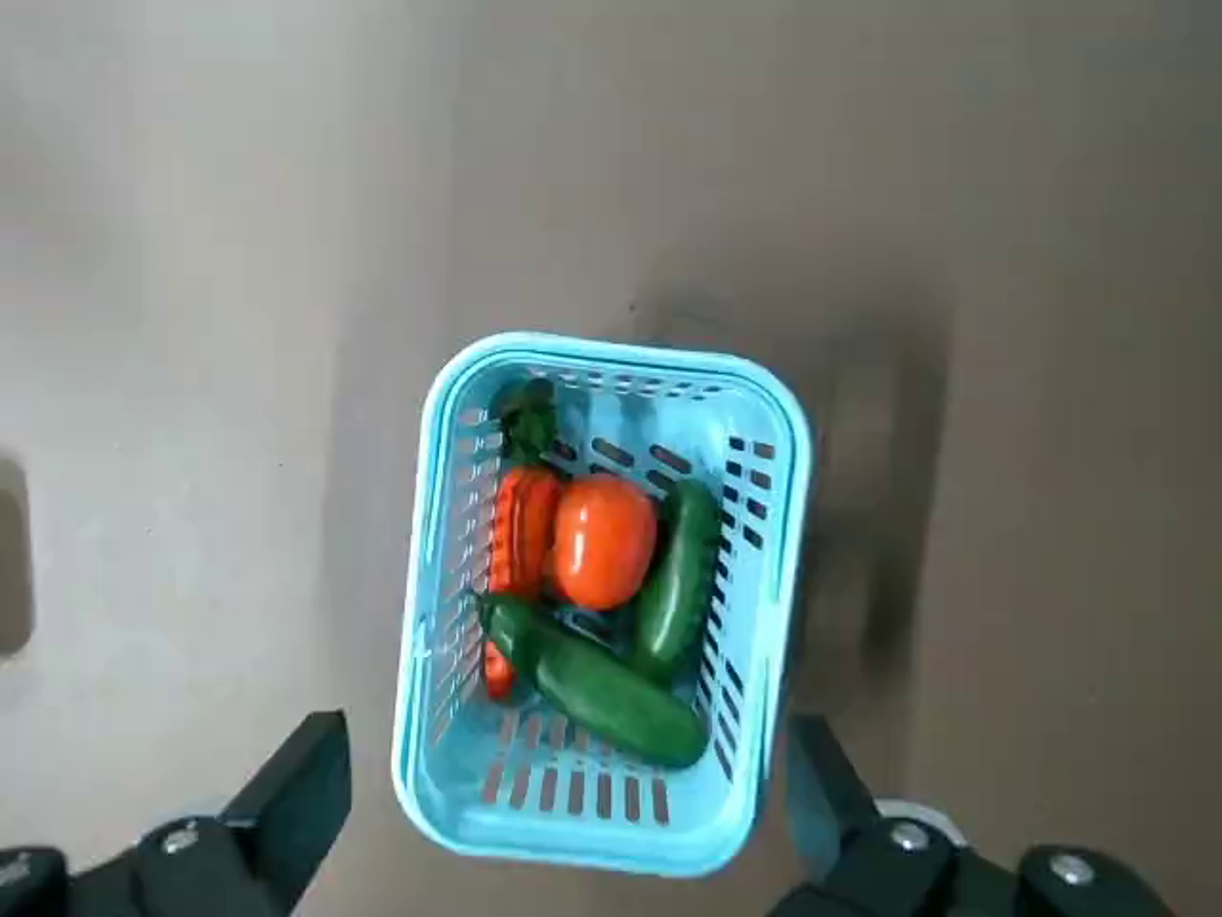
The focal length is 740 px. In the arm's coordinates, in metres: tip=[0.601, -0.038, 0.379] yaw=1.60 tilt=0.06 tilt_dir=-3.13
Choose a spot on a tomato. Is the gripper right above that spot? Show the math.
Tomato: pixel (606, 539)
Spot straight below the gripper: (601, 522)
Offset right in the picture ≈ 0.004 m
Offset up in the picture ≈ -0.011 m
Picture right, in the arm's axes = (cos(yaw), sin(yaw)) = (cos(1.60), sin(1.60)) = (-0.029, 1.000)
Picture up, in the arm's axes = (-sin(yaw), cos(yaw)) = (-1.000, -0.029)
Move = offset right * picture right + offset up * picture up = 0.004 * (-0.029, 1.000) + (-0.011) * (-1.000, -0.029) = (0.011, 0.004) m
Target = tip + move = (0.601, -0.038) + (0.011, 0.004) = (0.612, -0.034) m
Length of the move = sqrt(0.011^2 + 0.004^2) = 0.012 m
Lined up (within 0.02 m)? 0.012 < 0.02, so yes
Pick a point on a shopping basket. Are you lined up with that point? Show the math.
Shopping basket: pixel (764, 572)
Spot straight below the gripper: (601, 522)
Offset right in the picture ≈ 0.089 m
Offset up in the picture ≈ -0.019 m
Picture right, in the arm's axes = (cos(yaw), sin(yaw)) = (cos(1.60), sin(1.60)) = (-0.029, 1.000)
Picture up, in the arm's axes = (-sin(yaw), cos(yaw)) = (-1.000, -0.029)
Move = offset right * picture right + offset up * picture up = 0.089 * (-0.029, 1.000) + (-0.019) * (-1.000, -0.029) = (0.016, 0.090) m
Target = tip + move = (0.601, -0.038) + (0.016, 0.090) = (0.617, 0.052) m
Length of the move = sqrt(0.016^2 + 0.090^2) = 0.091 m
Lined up (within 0.02 m)? 0.091 >= 0.02, so no
